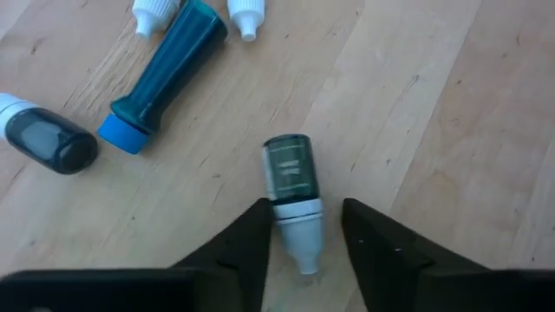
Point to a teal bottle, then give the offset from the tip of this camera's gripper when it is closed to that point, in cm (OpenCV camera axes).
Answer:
[160,74], offset (-5.1, -4.8, -1.3)

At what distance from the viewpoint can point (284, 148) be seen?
93mm

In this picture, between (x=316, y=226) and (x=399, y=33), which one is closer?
(x=316, y=226)

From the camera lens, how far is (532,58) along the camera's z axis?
0.361 ft

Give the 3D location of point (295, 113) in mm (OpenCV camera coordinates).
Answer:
(6, -18, 110)

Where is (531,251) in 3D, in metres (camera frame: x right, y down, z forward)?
(0.091, 0.034, 0.100)

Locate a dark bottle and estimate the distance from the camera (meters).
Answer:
(43, 138), 0.093 meters

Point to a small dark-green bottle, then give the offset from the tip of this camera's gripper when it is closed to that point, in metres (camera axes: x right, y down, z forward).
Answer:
(291, 181), offset (-0.006, -0.012, -0.018)

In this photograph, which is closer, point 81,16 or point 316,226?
point 316,226

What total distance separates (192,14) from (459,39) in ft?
0.341

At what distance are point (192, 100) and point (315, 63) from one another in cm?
5.1

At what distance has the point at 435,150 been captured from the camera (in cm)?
10.6

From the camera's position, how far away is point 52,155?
0.093 m

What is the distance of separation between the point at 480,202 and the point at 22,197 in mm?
175

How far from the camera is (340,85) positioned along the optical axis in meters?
0.111

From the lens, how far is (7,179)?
4.31 inches

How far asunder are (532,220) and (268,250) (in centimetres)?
9.7

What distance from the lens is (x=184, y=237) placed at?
10.4cm

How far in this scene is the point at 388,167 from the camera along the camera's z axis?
10.6 centimetres
